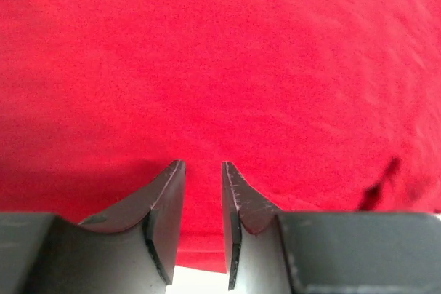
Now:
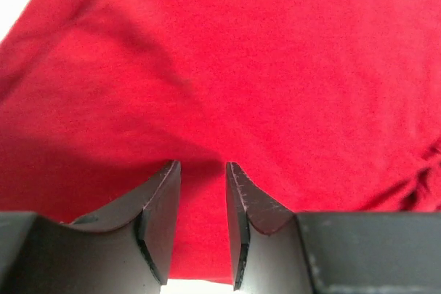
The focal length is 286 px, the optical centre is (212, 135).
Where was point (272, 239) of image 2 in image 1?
on the gripper
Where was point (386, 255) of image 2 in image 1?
on the gripper
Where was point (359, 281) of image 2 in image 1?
on the gripper
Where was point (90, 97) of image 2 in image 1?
out of view
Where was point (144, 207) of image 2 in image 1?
on the gripper
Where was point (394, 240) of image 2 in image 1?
on the gripper
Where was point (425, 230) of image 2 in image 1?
on the gripper
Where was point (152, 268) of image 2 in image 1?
on the gripper
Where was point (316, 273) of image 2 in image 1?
on the gripper
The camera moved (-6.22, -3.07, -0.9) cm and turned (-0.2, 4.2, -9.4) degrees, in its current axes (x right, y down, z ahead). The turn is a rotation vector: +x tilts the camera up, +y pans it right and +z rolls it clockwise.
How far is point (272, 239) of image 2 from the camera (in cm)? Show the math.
In image 1: it moves with the camera, so can't triangulate
Depth ≈ 4.7 cm
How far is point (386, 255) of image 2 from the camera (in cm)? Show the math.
In image 1: it moves with the camera, so can't triangulate
Depth ≈ 3.1 cm
